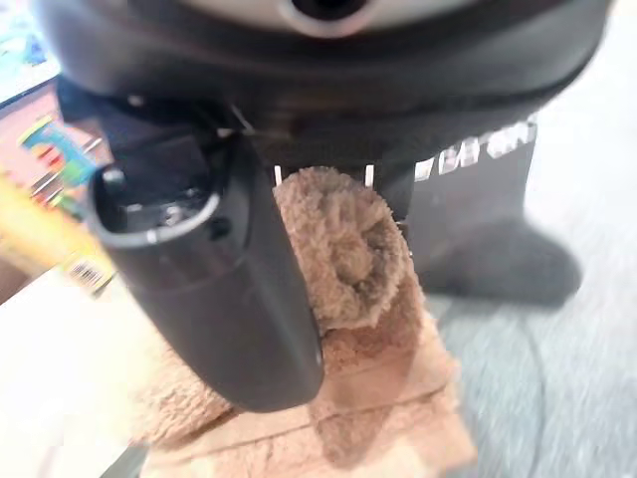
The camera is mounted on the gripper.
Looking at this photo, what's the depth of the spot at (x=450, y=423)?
Around 3.9 inches.

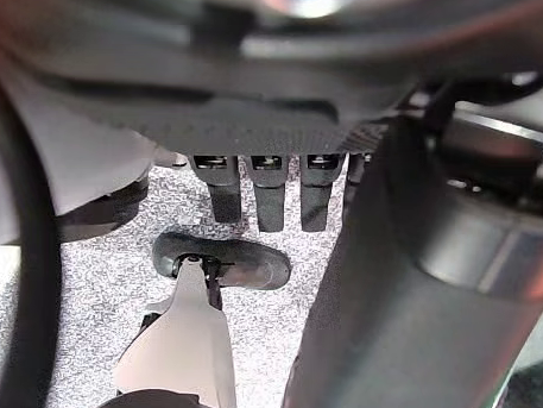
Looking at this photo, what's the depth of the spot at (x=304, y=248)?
Around 22.8 inches.

